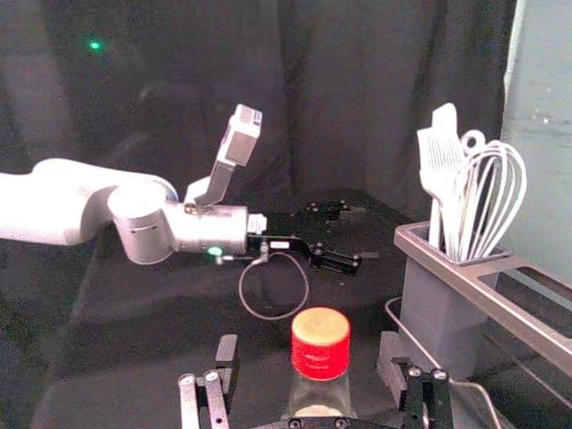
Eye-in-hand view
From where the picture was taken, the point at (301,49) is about 75 centimetres away.
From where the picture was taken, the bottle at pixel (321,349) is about 17 centimetres away.
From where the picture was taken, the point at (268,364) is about 37 centimetres away.
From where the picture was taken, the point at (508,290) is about 49 centimetres away.
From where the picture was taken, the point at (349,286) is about 50 centimetres away.
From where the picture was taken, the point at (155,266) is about 56 centimetres away.
